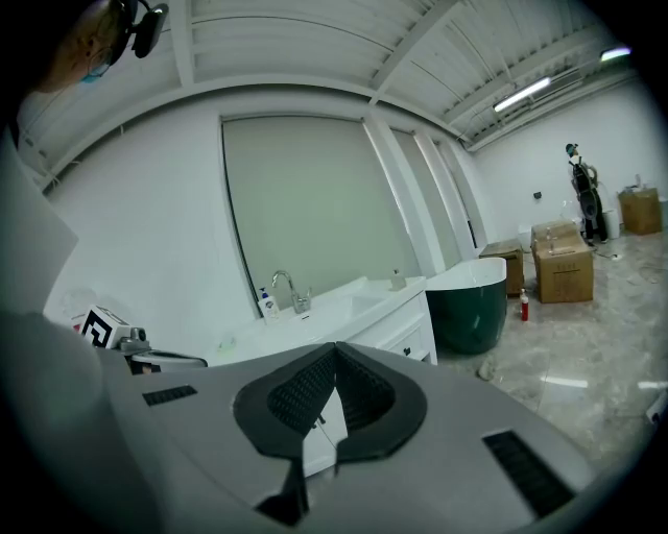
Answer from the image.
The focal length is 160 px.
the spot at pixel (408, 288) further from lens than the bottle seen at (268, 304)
no
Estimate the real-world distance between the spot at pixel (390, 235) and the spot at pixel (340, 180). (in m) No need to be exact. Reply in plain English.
Roughly 0.7 metres in a straight line.
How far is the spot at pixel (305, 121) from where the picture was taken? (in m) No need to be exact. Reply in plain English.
The spot at pixel (305, 121) sits about 1.3 metres away.
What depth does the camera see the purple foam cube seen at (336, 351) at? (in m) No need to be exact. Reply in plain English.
I can't see the purple foam cube here.
